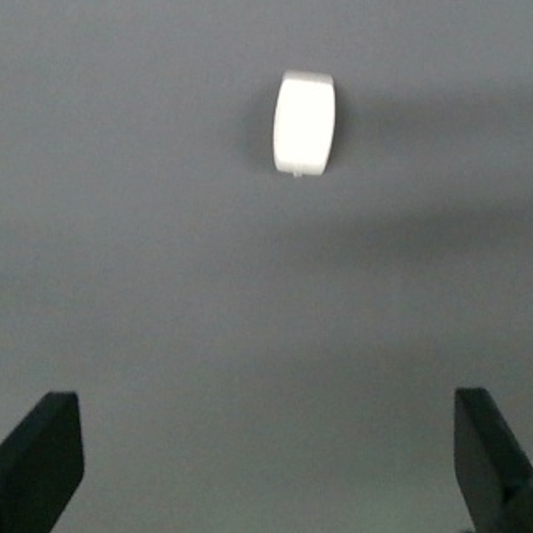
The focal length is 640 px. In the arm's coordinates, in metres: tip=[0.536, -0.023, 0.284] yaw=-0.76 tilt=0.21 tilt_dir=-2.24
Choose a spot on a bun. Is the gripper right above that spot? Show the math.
Bun: pixel (304, 126)
Going straight down, the gripper lands at: (285, 163)
Error right in the picture ≈ 0.012 m
Error up in the picture ≈ 0.025 m
Picture right, in the arm's axes = (cos(yaw), sin(yaw)) = (cos(-0.76), sin(-0.76)) = (0.725, -0.689)
Picture up, in the arm's axes = (-sin(yaw), cos(yaw)) = (0.689, 0.725)
Move = error right × picture right + error up × picture up = 0.012 × (0.725, -0.689) + 0.025 × (0.689, 0.725) = (0.026, 0.010) m
Goal = tip + move = (0.536, -0.023) + (0.026, 0.010) = (0.562, -0.013) m
Distance to move = √(0.026² + 0.010²) = 0.028 m
Lined up (within 0.02 m)? 0.028 ≥ 0.02, so no
